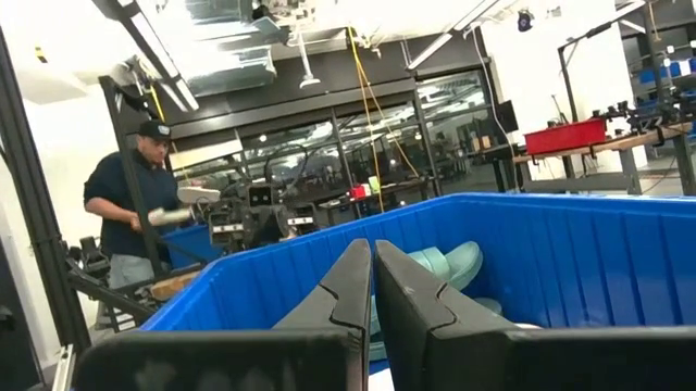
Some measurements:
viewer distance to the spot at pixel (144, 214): 6 feet
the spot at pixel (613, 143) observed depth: 9 feet
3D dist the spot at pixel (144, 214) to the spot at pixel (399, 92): 14 feet
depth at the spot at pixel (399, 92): 17 feet
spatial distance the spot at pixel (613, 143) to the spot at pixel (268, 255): 10 feet
